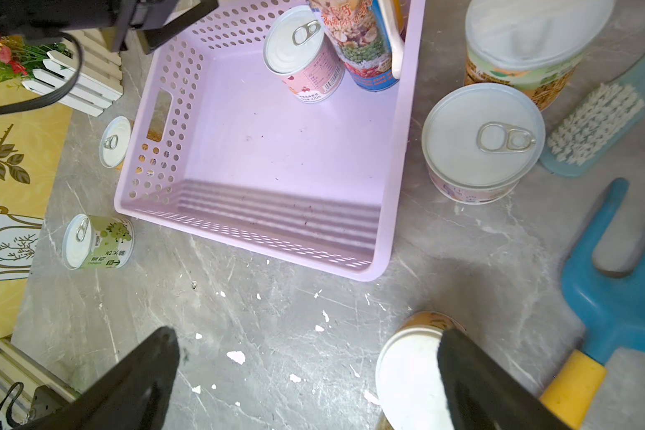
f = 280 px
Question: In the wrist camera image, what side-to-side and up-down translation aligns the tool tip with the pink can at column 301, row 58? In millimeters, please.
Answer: Left 3 millimetres, up 66 millimetres.

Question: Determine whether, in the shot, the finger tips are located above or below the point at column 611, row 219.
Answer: Below.

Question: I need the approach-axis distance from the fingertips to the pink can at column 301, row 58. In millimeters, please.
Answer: About 252 millimetres.

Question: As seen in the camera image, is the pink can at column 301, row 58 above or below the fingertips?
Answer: Above.

